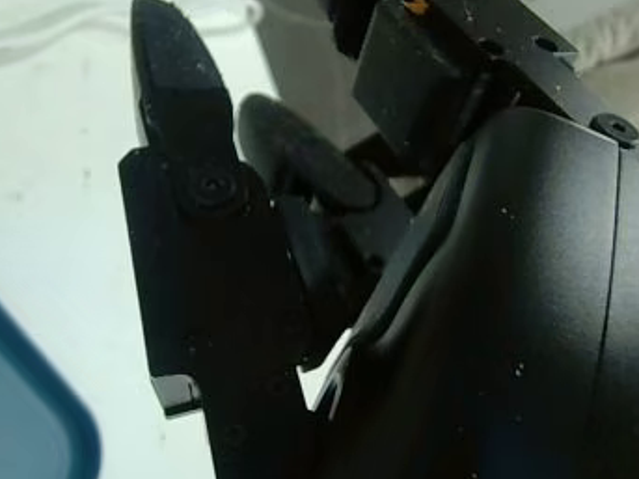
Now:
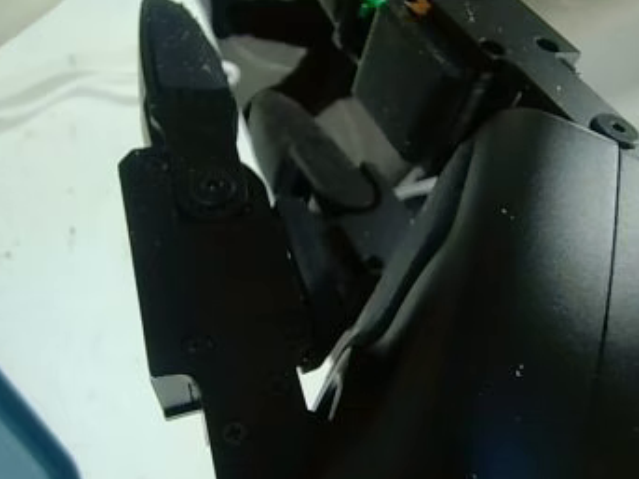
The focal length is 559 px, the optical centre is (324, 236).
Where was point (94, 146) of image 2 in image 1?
[108, 83]
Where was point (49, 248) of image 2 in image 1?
[63, 191]
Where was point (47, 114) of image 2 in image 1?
[59, 47]
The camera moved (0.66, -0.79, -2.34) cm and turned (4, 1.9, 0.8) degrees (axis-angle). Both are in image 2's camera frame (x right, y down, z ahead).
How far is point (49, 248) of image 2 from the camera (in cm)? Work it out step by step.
Same point in image 1: (63, 191)
Lens distortion: small
Without the rotation = (63, 191) rotated by (-4, -1.9, -0.8) degrees = (41, 234)
Disparity in y = 234 - 248 = -14 px
Pixels from centre = 234 - 236 = -2 px
Depth = (focal length * move down - pixels from centre * move ahead) / disparity = (559 * (-0.79) - (-2) * (-2.34)) / (-14) = (-441.61 - 4.68) / (-14) = -446.29 / (-14) = 31.9 cm
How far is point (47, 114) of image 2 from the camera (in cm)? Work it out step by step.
Same point in image 1: (59, 47)
Lens distortion: small
Without the rotation = (59, 47) rotated by (-4, -1.9, -0.8) degrees = (39, 91)
Disparity in y = 91 - 114 = -23 px
Pixels from centre = 91 - 236 = -145 px
Depth = (focal length * move down - pixels from centre * move ahead) / disparity = (559 * (-0.79) - (-145) * (-2.34)) / (-23) = (-441.61 - 339.3) / (-23) = -780.91 / (-23) = 34.0 cm
